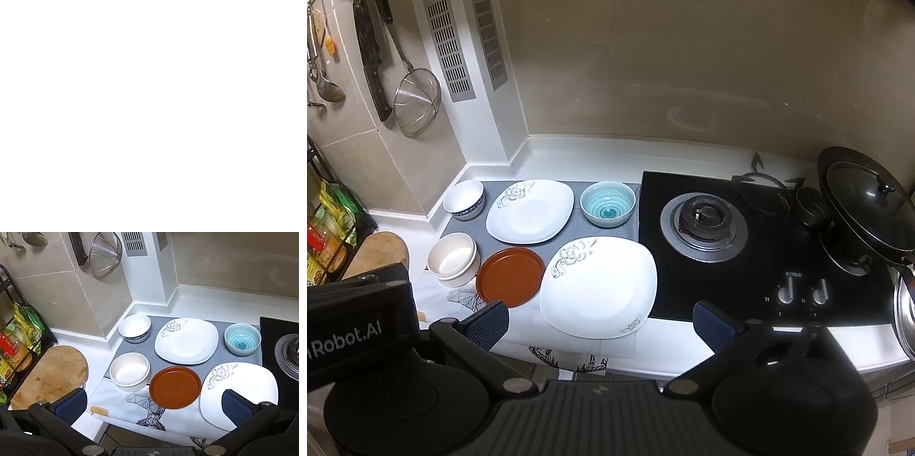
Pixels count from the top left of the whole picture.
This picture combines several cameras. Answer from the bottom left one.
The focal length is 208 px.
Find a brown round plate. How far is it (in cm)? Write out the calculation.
Location: (174, 387)
Edge pixels: (149, 387), (201, 387)
Apparent span = 201 − 149 = 52 px
True span ≈ 14.7 cm
Distance from the camera = focal length × true span / apparent span = 208 × 14.7 / 52 = 58.8 cm
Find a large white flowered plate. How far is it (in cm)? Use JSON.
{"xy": [253, 382], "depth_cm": 53.2}
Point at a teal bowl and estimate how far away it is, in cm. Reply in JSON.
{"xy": [242, 338], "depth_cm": 64.1}
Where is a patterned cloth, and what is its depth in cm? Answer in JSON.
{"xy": [129, 405], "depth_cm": 54.3}
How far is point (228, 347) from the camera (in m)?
0.611
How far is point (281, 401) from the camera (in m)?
0.481
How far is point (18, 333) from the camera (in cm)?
70.2
